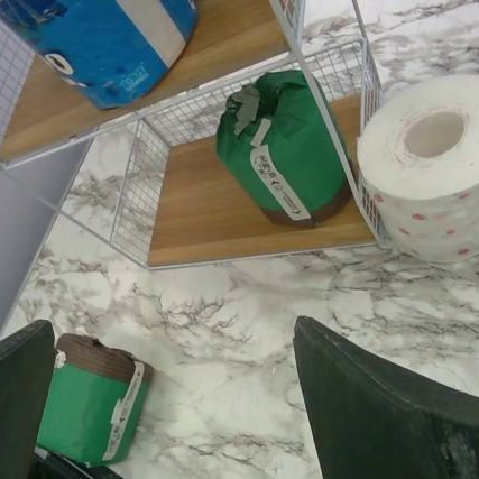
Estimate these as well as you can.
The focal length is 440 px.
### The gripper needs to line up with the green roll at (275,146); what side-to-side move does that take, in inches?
It comes to 3.2 in to the right.

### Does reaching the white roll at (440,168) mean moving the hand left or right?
The white roll at (440,168)? right.

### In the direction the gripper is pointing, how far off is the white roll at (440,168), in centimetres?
Around 17.8 cm to go.

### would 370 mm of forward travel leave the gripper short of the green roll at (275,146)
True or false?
false

